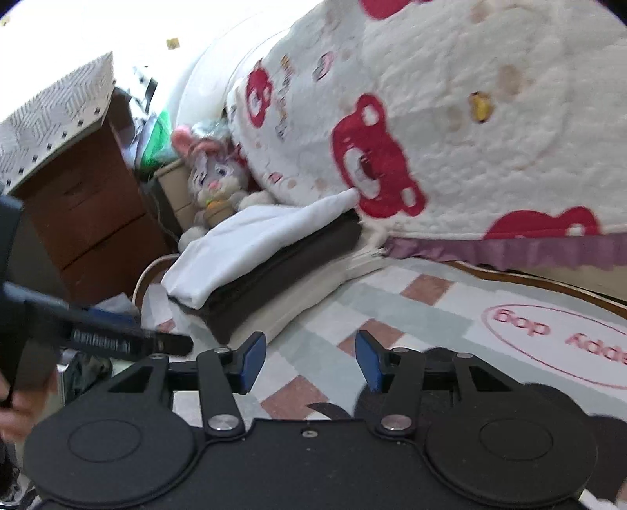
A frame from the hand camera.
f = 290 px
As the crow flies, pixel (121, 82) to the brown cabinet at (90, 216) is 34.5 centimetres.
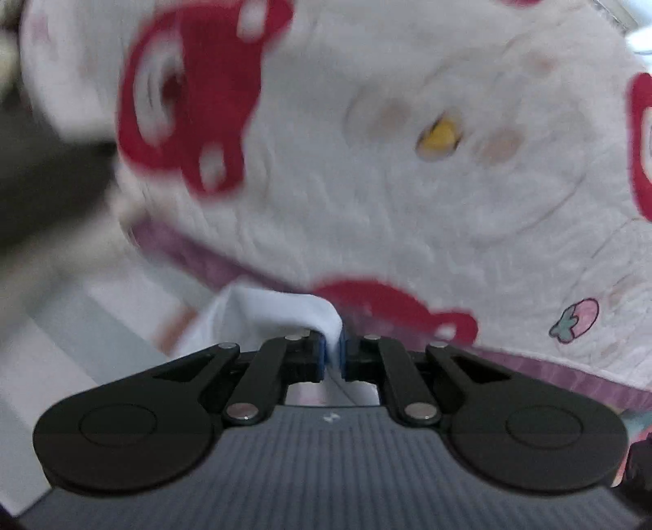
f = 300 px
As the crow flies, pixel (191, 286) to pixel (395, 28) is 30.7 centimetres.
